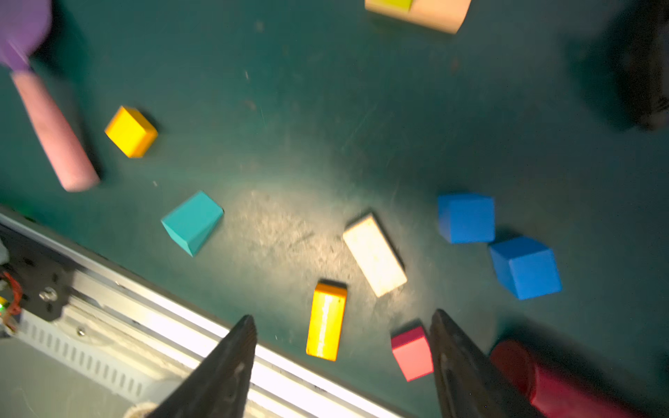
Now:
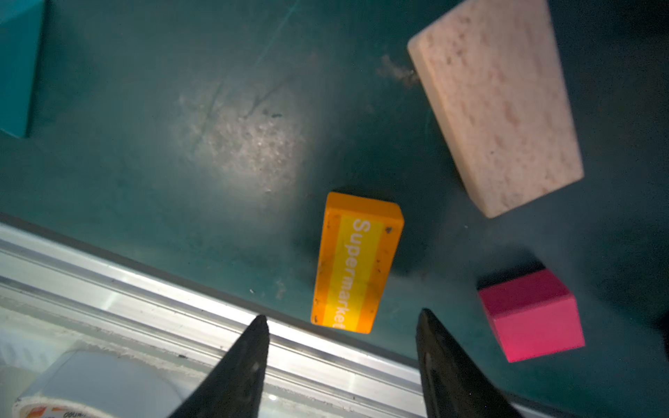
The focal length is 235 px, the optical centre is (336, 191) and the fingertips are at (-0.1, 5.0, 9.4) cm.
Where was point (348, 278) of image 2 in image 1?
[323, 326]
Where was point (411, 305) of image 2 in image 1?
[360, 347]
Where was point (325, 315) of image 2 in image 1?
[313, 347]
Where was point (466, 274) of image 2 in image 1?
[384, 329]
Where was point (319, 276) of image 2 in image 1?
[310, 323]
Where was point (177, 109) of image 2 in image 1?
[259, 247]
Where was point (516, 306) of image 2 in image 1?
[402, 344]
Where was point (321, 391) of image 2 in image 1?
out of view
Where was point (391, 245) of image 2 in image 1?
[341, 309]
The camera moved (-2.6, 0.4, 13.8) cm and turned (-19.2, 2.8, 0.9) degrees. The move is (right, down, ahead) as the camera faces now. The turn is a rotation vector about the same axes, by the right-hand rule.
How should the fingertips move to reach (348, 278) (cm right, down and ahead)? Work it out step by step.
Match in image 1: (323, 326)
Lens distortion: small, but non-square pixels can throw off triangulation
Estimated depth ≈ 9.5 cm
Right of the camera ≈ 0.5 cm
Down from the camera ≈ 3.3 cm
Offset = (right, down, depth) - fingertips = (0.5, 3.3, 9.5) - (-0.1, 5.0, 9.4) = (0.6, -1.7, 0.1) cm
Would the fingertips close on that exact spot? maybe
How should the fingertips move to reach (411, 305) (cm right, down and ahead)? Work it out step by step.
Match in image 1: (360, 347)
Lens distortion: small
Without the rotation = (360, 347) rotated by (19.2, -2.8, -0.9) degrees = (347, 251)
Parallax in x = 347 - 411 = -64 px
Pixels from centre = 347 - 336 = 11 px
Depth = (focal length × move right - pixels from centre × move ahead) / parallax = (235 × (-2.6) - 11 × 13.8) / (-64) = (-611 - 151.8) / (-64) = -762.8 / (-64) = 11.9 cm
Right of the camera ≈ 3.8 cm
Down from the camera ≈ 5.4 cm
Offset = (right, down, depth) - fingertips = (3.8, 5.4, 11.9) - (-0.1, 5.0, 9.4) = (3.9, 0.4, 2.5) cm
Would the fingertips close on that exact spot? no
